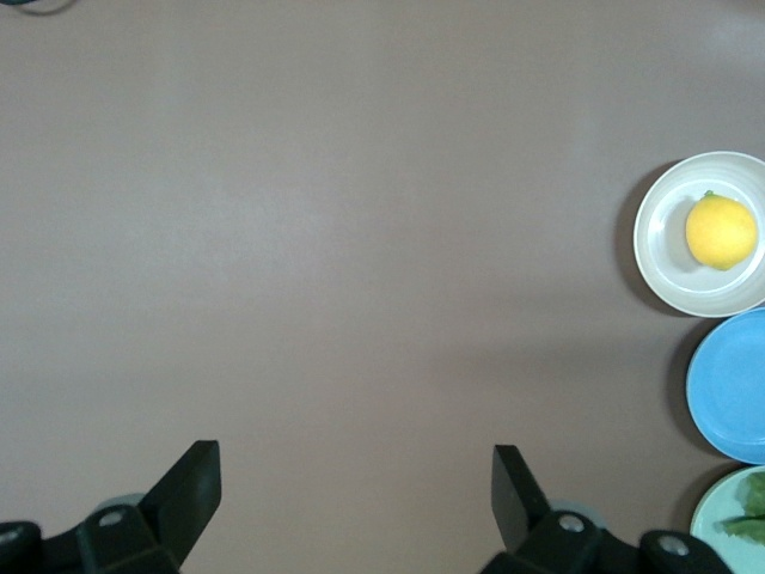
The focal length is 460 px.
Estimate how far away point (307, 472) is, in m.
0.61
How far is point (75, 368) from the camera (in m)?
0.61
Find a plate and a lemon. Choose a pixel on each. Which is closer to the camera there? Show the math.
Plate: at (699, 289), depth: about 56.7 cm
Lemon: at (721, 227), depth: about 51.3 cm
Comparison: 51.3 < 56.7
Closer: lemon
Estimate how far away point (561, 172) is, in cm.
57.4
